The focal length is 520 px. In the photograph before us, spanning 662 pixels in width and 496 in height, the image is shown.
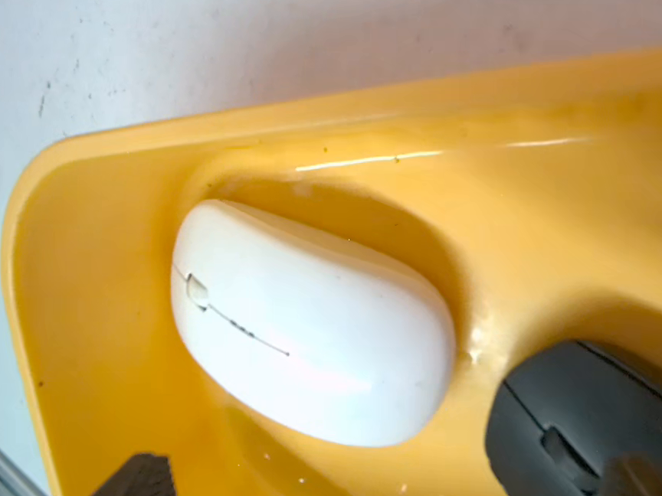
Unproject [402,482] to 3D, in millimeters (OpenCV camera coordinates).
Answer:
(28, 80, 198)

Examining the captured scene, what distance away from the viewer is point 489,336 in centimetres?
16.2

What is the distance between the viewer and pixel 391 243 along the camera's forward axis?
0.563 feet

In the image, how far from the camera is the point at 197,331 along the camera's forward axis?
0.598 ft

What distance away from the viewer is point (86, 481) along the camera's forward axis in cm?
19.4

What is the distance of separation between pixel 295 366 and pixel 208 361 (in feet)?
0.117

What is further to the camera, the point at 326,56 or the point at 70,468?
the point at 70,468

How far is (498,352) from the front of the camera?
16.2 centimetres

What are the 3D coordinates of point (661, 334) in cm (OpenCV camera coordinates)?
(9.2, 2.2, 13.4)

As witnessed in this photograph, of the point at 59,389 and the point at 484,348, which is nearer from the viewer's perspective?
the point at 484,348

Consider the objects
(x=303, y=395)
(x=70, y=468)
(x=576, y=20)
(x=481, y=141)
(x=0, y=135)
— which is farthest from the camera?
(x=0, y=135)

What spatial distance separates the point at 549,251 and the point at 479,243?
0.021 m

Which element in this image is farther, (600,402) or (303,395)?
(303,395)

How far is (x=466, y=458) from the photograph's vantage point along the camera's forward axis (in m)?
0.180

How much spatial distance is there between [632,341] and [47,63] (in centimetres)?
25.1

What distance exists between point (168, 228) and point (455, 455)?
0.127 m

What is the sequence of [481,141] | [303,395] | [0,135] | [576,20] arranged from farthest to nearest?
[0,135] → [303,395] → [481,141] → [576,20]

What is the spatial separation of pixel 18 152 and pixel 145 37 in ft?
0.338

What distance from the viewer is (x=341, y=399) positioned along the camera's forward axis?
162 mm

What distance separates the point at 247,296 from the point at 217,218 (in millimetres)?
26

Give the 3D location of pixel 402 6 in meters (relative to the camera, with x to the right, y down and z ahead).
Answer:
(0.022, -0.068, 0.149)

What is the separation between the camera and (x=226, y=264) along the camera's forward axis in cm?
17.0

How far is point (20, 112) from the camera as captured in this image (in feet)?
0.847
